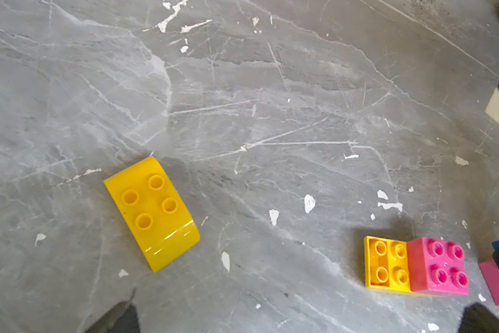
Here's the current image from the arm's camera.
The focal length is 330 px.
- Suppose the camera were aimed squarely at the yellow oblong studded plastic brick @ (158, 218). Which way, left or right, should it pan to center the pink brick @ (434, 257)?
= right
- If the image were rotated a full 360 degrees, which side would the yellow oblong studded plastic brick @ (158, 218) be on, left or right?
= left
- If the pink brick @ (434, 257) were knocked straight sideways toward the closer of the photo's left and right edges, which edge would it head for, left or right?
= right
